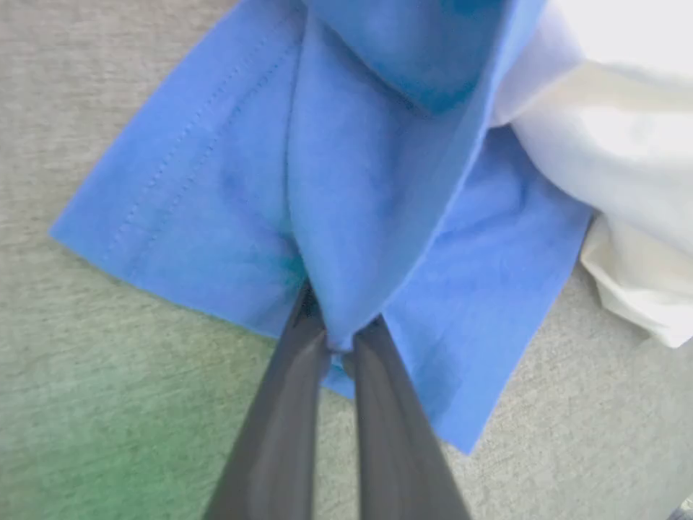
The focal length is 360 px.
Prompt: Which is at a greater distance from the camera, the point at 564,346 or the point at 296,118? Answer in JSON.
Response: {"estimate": "point at 564,346"}

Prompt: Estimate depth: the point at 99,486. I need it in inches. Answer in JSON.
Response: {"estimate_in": 3.1}

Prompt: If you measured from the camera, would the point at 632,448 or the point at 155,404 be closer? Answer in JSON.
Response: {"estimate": "point at 155,404"}

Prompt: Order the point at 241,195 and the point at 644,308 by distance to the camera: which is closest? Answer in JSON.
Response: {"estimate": "point at 241,195"}

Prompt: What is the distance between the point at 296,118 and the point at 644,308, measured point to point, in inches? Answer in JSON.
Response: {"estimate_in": 6.1}

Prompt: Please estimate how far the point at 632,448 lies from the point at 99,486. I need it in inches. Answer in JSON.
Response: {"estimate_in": 8.3}

